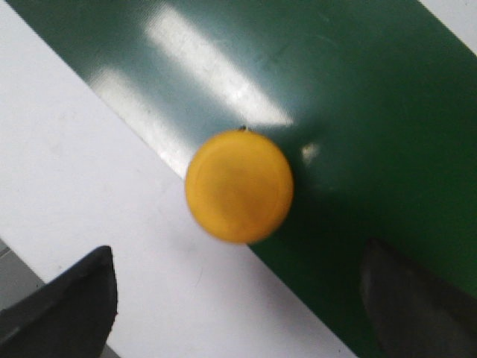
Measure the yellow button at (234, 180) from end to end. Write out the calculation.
Actual size ≈ 4.2 cm
Edges: (201, 147), (279, 225)
Size in the image = √((279 - 201)² + (225 - 147)²) = 110 px
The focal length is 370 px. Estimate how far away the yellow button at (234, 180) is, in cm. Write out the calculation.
Distance = focal length × actual size / size in the image = 370 × 4.2 / 110 = 14.1 cm
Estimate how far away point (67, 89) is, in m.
0.28
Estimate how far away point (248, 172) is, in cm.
13.4
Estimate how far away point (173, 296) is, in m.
0.28
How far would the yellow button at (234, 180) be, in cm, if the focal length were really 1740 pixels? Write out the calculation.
Distance = focal length × actual size / size in the image = 1740 × 4.2 / 110 = 66.4 cm
